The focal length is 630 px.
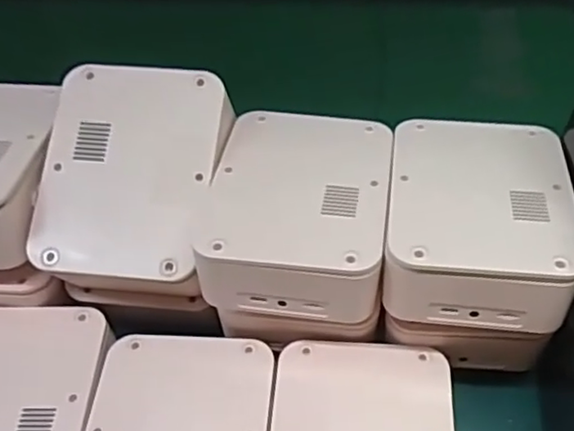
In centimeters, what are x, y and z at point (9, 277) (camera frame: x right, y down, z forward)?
(-16.4, 3.7, 38.6)

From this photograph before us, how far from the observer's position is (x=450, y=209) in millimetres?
326

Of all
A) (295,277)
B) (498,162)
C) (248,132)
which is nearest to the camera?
(295,277)

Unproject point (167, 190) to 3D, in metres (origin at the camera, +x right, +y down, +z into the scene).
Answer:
(-0.067, -0.013, 0.362)

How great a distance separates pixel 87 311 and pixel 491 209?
246mm

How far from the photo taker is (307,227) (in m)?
0.33

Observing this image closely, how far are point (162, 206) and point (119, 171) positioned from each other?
1.34 inches

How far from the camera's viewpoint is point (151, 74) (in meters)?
0.39

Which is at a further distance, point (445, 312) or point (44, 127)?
point (44, 127)

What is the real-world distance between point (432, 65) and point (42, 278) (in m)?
0.37

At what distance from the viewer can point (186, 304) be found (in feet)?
1.27

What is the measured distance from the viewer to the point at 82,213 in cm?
36.5

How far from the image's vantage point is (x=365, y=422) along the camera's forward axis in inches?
13.02

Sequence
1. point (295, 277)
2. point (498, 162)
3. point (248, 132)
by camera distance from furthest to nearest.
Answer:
point (248, 132) → point (498, 162) → point (295, 277)

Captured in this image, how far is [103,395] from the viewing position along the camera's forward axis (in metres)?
0.36

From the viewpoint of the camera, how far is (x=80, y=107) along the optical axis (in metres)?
0.39

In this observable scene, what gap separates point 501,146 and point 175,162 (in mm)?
187

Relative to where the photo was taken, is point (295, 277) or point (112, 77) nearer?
point (295, 277)

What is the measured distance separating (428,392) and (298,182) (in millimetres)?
137

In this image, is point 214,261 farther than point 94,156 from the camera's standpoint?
No

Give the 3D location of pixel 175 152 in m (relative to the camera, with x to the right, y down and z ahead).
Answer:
(-0.063, -0.035, 0.368)

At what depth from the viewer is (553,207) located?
322 mm

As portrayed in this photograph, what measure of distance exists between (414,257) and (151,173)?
15.8 cm
